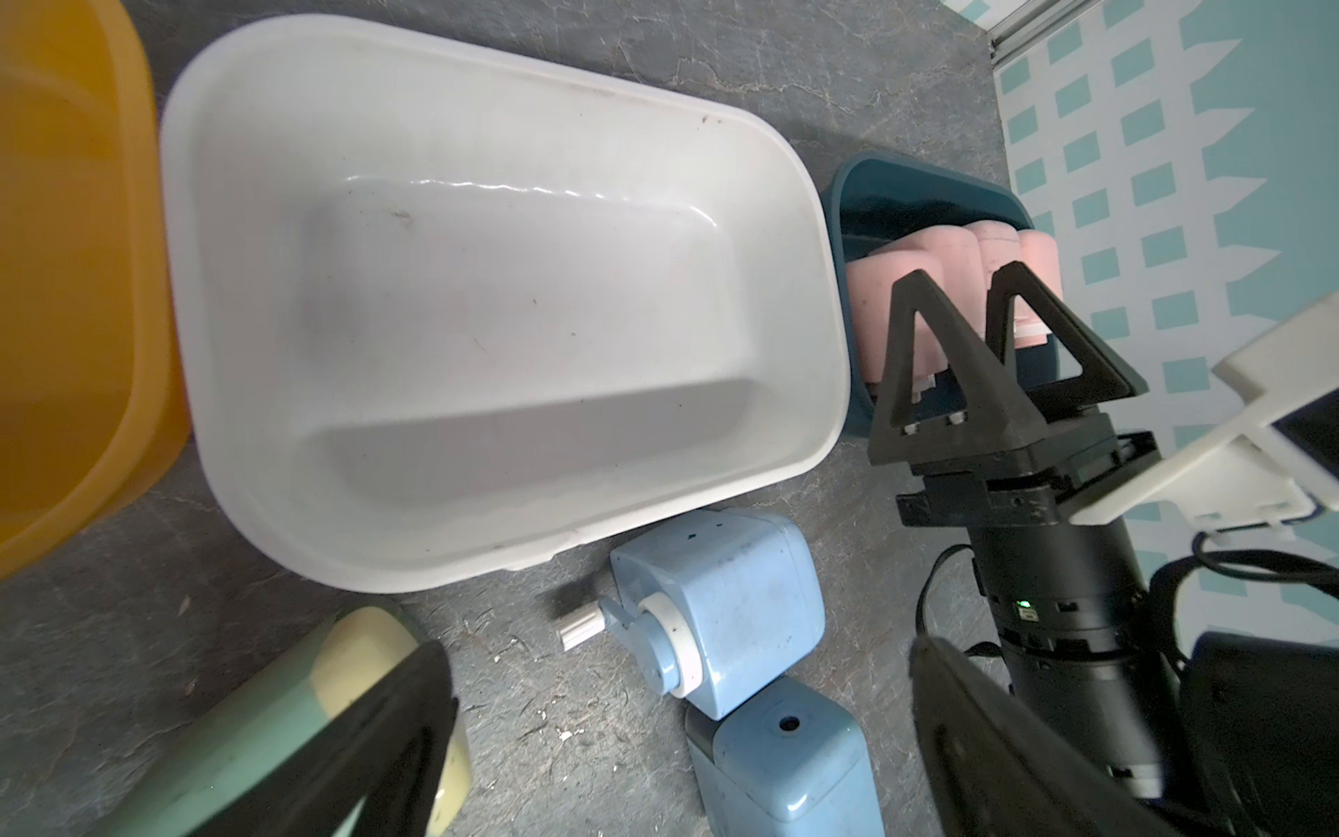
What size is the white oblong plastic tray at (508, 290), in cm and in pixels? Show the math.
Actual span: about 24.6 cm
Edge pixels: (177, 328), (826, 236)
Span in pixels = sqrt((826 - 177)^2 + (328 - 236)^2) = 655 px
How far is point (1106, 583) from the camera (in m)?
0.173
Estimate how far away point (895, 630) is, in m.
0.334
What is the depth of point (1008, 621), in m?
0.194
